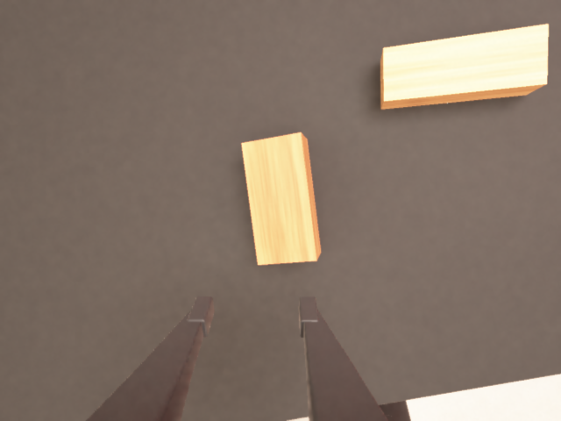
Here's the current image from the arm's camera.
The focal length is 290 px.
Prompt: The block located at [281, 199] and the spot at [339, 198]: distance? Reply in plain English.
Response: The estimated distance from the spot at [339, 198] to the block located at [281, 199] is 5.1 cm.

Prompt: How much distance separates the camera from the spot at [296, 367]? Reply in plain English.
Response: The picture puts the spot at [296, 367] at a depth of 26.2 cm.

Prompt: From the viewpoint of this shot, is the block located at [281, 199] under 45 cm away? Yes or no?
Response: yes

Prompt: Depth estimate for the spot at [18, 194], please. Reply in plain English.
Response: Relative to the camera, the spot at [18, 194] sits at a depth of 32.5 cm.

Prompt: Please tell me the depth of the spot at [357, 56] as seen from the camera. Reply in plain English.
Response: Along the camera's viewing axis, the spot at [357, 56] is 23.0 cm out.

